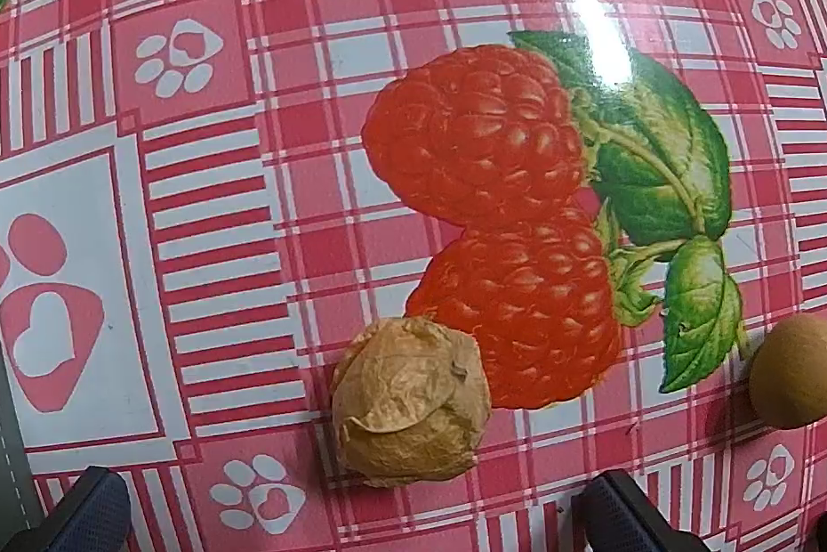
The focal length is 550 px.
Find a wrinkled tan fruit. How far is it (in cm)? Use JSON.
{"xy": [407, 387], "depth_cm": 8.6}
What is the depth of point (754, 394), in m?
0.104
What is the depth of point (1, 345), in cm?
10.7
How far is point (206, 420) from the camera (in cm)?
10.9
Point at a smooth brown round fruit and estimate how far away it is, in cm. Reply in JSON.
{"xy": [798, 383], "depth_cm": 9.1}
